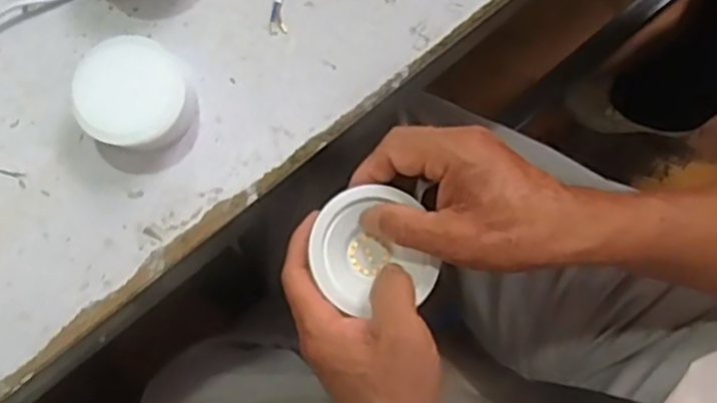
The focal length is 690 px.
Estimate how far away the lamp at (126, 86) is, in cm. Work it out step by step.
Edges: (71, 93), (196, 93)
Physical size ≈ 7.3 cm
Apparent size = 196 − 71 = 125 px
Depth = focal length × physical size / apparent size = 690 × 7.3 / 125 = 40.3 cm
